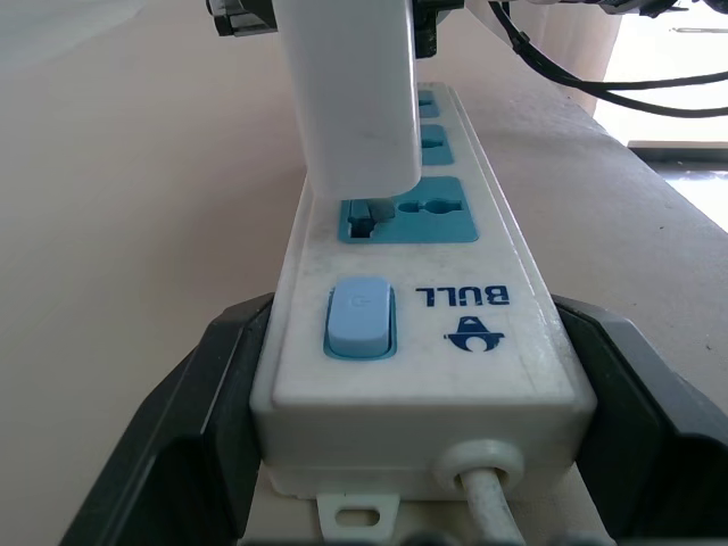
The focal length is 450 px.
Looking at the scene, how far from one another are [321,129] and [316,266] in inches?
1.13

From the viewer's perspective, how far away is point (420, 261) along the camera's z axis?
9.8 cm

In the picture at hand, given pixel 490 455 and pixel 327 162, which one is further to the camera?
pixel 327 162

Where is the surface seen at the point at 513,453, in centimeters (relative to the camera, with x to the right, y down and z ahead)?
(2.5, 2.9, 7.3)

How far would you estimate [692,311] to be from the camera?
13.7 centimetres

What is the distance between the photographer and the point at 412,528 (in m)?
0.09

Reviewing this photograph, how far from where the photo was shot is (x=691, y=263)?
15.6cm

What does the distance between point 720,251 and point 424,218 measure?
125 millimetres

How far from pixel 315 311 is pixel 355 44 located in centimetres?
4.7

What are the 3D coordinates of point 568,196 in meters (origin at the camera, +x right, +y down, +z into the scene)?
(0.088, -0.034, 0.194)

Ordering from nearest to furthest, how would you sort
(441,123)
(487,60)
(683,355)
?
(683,355), (441,123), (487,60)

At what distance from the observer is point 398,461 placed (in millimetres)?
80

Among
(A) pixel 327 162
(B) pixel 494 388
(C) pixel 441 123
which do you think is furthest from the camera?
(C) pixel 441 123

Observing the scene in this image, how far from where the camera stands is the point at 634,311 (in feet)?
0.45

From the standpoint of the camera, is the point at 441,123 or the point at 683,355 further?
the point at 441,123

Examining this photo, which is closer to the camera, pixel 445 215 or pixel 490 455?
pixel 490 455

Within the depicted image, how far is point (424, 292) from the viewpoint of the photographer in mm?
90

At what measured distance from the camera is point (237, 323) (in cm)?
8.2

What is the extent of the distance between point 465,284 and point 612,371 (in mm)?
32

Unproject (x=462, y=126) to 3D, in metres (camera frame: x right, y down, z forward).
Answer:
(0.036, -0.055, 0.166)

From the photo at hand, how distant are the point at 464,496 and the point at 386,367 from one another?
33 millimetres

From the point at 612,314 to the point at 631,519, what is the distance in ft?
0.11

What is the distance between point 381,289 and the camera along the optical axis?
0.286ft
